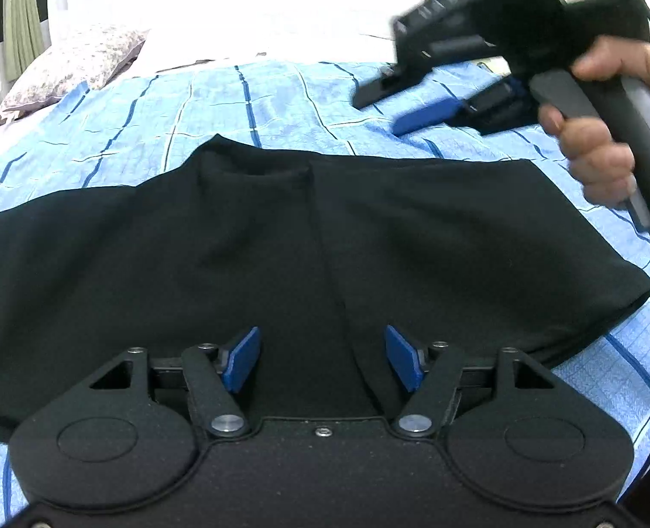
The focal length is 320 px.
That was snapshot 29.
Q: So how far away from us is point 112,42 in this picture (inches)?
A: Maybe 29.6 in.
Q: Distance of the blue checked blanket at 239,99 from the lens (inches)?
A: I'd say 17.2 in.
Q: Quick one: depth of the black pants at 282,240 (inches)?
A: Approximately 8.2 in.
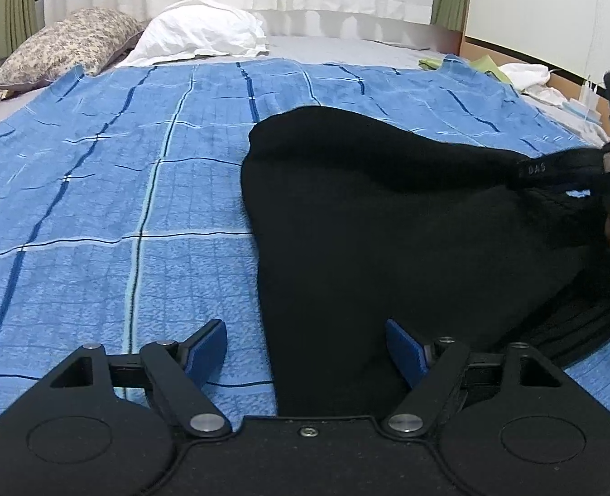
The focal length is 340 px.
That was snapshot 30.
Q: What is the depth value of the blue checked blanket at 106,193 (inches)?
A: Maybe 9.9 in.
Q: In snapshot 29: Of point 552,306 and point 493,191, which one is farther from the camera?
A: That would be point 493,191.
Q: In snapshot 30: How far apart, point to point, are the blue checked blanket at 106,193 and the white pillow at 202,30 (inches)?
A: That's roughly 33.5 in.
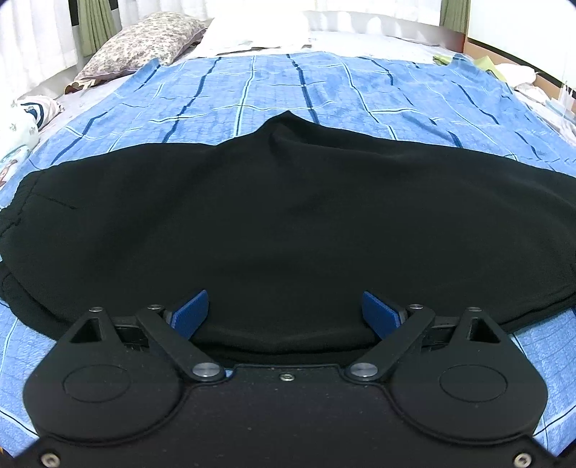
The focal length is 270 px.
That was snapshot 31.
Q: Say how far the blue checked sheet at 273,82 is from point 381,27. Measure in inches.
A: Around 55.6 in, point to point.
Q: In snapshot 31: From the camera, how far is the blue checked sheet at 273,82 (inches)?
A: It's roughly 17.9 in from the lens.
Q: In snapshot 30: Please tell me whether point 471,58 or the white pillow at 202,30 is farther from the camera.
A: Looks like point 471,58.
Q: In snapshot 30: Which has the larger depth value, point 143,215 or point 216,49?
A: The more distant is point 216,49.
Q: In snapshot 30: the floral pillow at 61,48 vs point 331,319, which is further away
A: Looks like the floral pillow at 61,48.
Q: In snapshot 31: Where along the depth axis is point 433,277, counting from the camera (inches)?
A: 6.3 in from the camera.
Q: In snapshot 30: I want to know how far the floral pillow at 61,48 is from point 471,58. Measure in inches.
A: It comes to 67.7 in.
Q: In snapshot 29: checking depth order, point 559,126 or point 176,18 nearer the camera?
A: Closer: point 559,126
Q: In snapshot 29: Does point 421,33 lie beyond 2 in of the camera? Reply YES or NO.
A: YES
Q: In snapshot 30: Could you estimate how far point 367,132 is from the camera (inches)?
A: 9.7 in or so.
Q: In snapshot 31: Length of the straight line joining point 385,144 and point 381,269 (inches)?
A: About 6.5 in apart.
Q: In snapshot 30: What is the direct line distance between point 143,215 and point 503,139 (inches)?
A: That's roughly 19.2 in.
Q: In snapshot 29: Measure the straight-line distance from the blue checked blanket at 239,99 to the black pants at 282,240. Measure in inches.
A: roughly 13.7 in
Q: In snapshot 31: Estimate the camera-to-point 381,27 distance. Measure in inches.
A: Looks like 49.8 in.
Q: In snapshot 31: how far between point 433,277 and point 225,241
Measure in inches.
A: 5.9 in or so.
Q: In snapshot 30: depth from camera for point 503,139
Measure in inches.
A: About 16.9 in.
